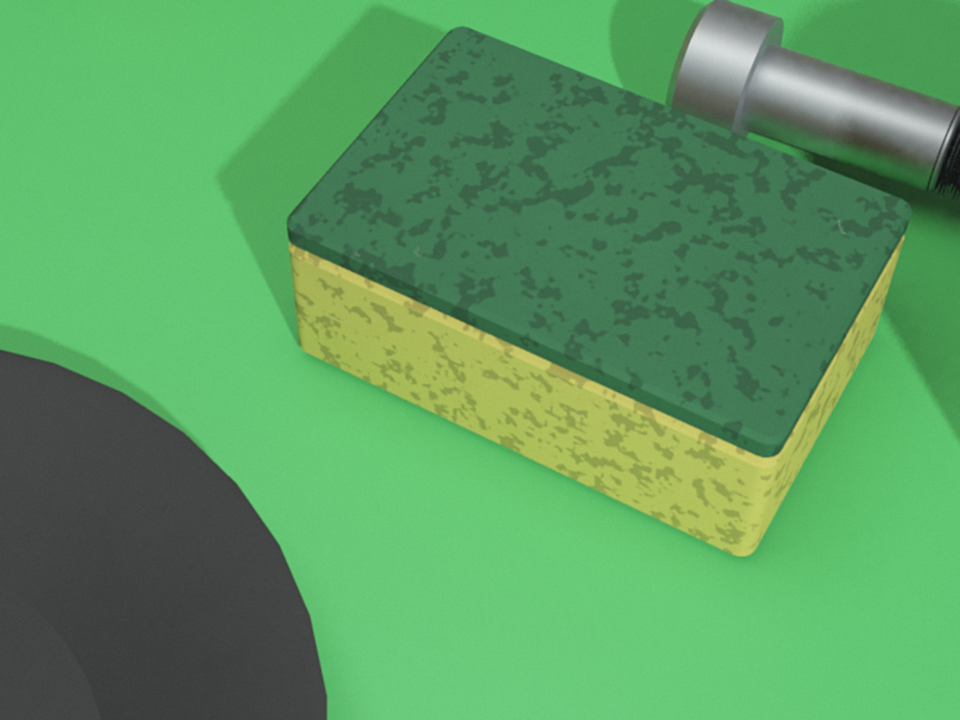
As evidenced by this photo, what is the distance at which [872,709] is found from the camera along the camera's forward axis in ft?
1.01

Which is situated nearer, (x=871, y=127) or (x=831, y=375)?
(x=831, y=375)

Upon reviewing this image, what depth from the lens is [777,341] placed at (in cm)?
30.9

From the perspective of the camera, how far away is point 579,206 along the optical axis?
328 millimetres

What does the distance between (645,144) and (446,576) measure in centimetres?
9.2

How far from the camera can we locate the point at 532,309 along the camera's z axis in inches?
12.31

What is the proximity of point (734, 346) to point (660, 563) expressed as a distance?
46 millimetres

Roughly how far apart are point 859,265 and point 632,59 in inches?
4.36

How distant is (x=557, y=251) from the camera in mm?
321

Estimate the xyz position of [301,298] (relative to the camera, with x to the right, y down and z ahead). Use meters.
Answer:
(-0.035, -0.012, 0.340)

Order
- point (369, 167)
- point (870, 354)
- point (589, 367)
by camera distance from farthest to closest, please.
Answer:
point (870, 354)
point (369, 167)
point (589, 367)

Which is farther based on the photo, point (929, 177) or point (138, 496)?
point (929, 177)

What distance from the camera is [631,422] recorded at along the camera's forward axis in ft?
1.02

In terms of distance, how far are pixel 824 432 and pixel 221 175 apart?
143 mm

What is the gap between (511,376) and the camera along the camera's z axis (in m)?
0.32

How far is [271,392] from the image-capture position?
34.9cm

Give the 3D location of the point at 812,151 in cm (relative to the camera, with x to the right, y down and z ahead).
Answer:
(7.3, -4.6, 38.0)

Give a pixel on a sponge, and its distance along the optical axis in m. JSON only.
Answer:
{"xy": [596, 282], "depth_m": 0.317}
